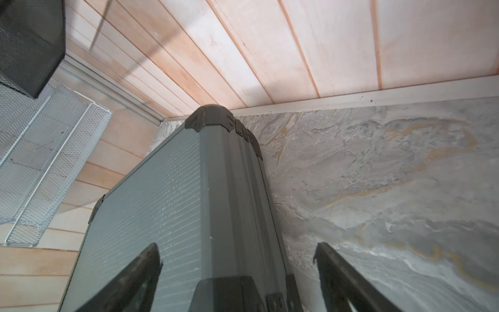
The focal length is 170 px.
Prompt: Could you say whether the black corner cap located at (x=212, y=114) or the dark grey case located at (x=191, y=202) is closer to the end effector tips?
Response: the dark grey case

